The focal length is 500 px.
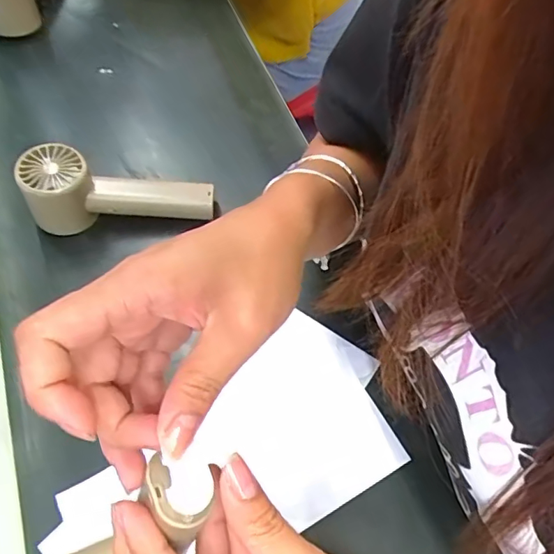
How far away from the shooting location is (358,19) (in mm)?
315

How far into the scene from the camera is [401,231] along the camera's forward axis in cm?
23.0

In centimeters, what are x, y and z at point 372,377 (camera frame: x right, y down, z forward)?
(7.3, 7.7, 38.2)

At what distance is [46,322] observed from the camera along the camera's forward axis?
0.573 ft

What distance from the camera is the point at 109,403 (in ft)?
0.644

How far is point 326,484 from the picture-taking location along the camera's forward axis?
0.346m

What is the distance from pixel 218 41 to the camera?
0.664m

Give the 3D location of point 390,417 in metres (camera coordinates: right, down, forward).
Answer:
(0.085, 0.105, 0.371)

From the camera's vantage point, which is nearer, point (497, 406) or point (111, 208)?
point (497, 406)

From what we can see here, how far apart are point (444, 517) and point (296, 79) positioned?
70.1cm

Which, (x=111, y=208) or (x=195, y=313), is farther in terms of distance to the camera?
(x=111, y=208)

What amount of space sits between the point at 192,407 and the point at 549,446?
138 mm

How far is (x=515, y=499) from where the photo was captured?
20.1 cm

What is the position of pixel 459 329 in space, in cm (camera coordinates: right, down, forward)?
(8.2, 2.4, 22.3)

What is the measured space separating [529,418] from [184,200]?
324 millimetres

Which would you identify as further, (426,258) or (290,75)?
(290,75)

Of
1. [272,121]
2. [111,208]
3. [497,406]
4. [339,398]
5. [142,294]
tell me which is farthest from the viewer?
[272,121]

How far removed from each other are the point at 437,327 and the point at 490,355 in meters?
0.026

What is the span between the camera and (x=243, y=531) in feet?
0.637

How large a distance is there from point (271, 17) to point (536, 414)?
26.53 inches

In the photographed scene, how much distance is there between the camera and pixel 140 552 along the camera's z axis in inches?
7.30

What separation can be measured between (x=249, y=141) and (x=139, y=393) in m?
0.362

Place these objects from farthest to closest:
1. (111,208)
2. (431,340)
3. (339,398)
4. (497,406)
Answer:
1. (111,208)
2. (339,398)
3. (431,340)
4. (497,406)
